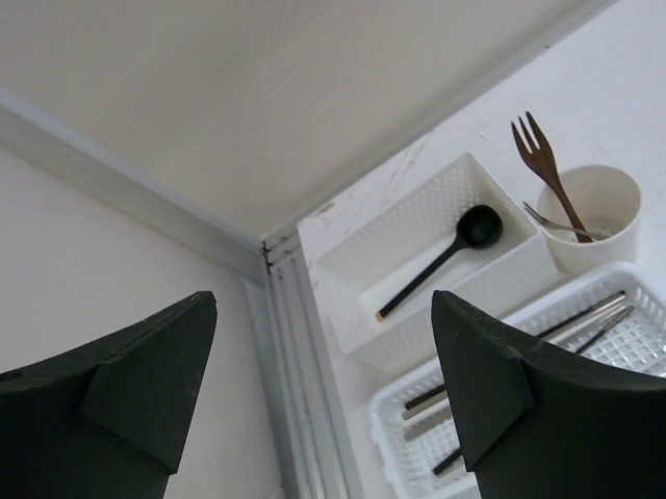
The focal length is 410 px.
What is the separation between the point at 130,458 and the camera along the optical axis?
0.293 ft

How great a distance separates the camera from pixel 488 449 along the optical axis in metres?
0.094

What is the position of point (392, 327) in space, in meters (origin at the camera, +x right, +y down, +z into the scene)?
(0.050, 0.064, 0.359)

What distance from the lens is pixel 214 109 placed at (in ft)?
1.638

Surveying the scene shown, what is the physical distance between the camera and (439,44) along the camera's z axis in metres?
0.505

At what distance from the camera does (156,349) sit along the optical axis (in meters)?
0.103

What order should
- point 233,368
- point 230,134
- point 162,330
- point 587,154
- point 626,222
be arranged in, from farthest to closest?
point 233,368 → point 230,134 → point 587,154 → point 626,222 → point 162,330

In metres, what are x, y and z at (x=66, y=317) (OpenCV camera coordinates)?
(-0.272, 0.063, 0.406)

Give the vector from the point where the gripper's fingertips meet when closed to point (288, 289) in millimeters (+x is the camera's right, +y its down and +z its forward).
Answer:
(-66, 36, 469)

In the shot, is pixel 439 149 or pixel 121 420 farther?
pixel 439 149

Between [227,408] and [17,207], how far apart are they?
1.096 ft

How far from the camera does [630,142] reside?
1.333ft

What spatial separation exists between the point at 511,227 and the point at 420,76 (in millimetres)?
242

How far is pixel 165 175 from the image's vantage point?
1.821 ft

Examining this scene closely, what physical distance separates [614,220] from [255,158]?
0.432m

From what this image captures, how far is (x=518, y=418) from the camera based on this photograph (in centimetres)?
7.8

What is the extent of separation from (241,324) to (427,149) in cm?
39.9

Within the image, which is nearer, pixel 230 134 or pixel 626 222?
pixel 626 222

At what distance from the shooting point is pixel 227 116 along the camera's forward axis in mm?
511

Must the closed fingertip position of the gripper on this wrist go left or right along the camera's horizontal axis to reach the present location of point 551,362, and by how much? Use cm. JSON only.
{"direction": "right", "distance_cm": 4.8}

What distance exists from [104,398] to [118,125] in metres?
0.495

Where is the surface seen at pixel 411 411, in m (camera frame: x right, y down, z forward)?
(0.076, 0.157, 0.409)

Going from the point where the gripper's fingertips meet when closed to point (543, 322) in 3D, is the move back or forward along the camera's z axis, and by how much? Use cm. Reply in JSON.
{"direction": "forward", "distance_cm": 21.5}

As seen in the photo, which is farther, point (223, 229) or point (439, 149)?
point (223, 229)

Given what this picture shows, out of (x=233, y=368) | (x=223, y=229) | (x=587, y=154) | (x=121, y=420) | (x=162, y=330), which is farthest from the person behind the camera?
(x=223, y=229)

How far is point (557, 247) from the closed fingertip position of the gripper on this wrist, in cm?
26.5

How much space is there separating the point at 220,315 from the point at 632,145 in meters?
0.570
